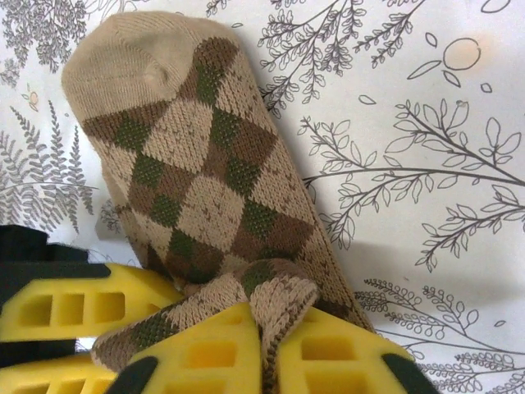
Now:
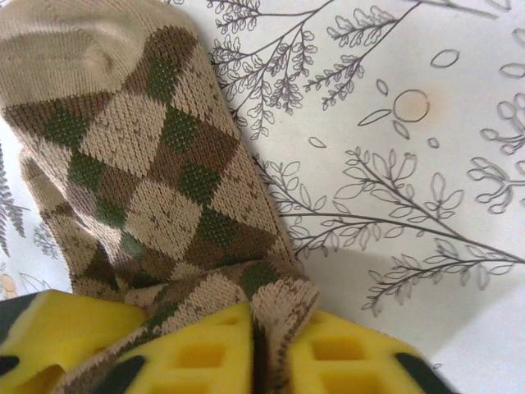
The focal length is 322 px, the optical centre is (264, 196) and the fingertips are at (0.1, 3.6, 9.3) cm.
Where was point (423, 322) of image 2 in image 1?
[483, 275]
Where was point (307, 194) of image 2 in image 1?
[357, 151]
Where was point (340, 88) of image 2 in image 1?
[388, 45]
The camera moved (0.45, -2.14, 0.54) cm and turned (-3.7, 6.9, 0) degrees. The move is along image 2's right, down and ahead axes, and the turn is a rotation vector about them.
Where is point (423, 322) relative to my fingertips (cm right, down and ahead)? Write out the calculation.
Same point in image 1: (483, 275)
Lens distortion: small
Corrected for the turn = (483, 275) rotated by (3.7, -6.9, 0) degrees = (428, 249)
Parallax in y = 249 - 322 = -73 px
Pixels from centre = 249 - 196 = 53 px
Depth = (focal length * move down - pixels from centre * move ahead) / parallax = (322 * (-2.14) - 53 * 0.54) / (-73) = (-689.08 - 28.62) / (-73) = -717.7 / (-73) = 9.8 cm
Right of the camera = (x - centre x) * depth / focal length = (423 - 264) * 9.8 / 322 = 4.8 cm
Down from the camera = (y - centre y) * depth / focal length = (322 - 196) * 9.8 / 322 = 3.8 cm
From the fingertips = (right, down, depth) - fingertips = (4.8, 3.8, 9.8) - (0.1, 3.6, 9.3) = (4.7, 0.2, 0.5) cm
If I closed now, would that point be between the fingertips? maybe
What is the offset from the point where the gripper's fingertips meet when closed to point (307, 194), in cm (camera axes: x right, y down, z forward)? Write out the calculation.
Same point in image 1: (357, 151)
Lens distortion: small
Corrected for the turn = (357, 151) rotated by (3.7, -6.9, 0) degrees = (317, 131)
Parallax in y = 131 - 194 = -63 px
Pixels from centre = 131 - 196 = -65 px
Depth = (focal length * move down - pixels from centre * move ahead) / parallax = (322 * (-2.14) - (-65) * 0.54) / (-63) = (-689.08 - (-35.1)) / (-63) = -653.98 / (-63) = 10.4 cm
Right of the camera = (x - centre x) * depth / focal length = (307 - 264) * 10.4 / 322 = 1.4 cm
Down from the camera = (y - centre y) * depth / focal length = (194 - 196) * 10.4 / 322 = -0.1 cm
From the fingertips = (right, down, depth) - fingertips = (1.4, -0.1, 10.4) - (0.1, 3.6, 9.3) = (1.3, -3.7, 1.1) cm
If I closed now, would that point be between the fingertips? no
